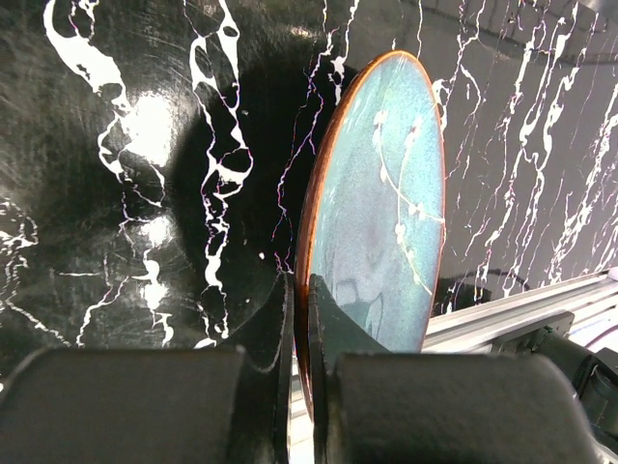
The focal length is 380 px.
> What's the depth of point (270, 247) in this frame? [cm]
23.1 cm
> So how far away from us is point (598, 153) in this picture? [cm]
43.7 cm
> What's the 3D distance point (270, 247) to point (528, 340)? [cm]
41.9 cm
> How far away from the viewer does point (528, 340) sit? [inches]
19.1 in
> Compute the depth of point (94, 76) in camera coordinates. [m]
0.155 m
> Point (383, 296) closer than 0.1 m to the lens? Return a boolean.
false
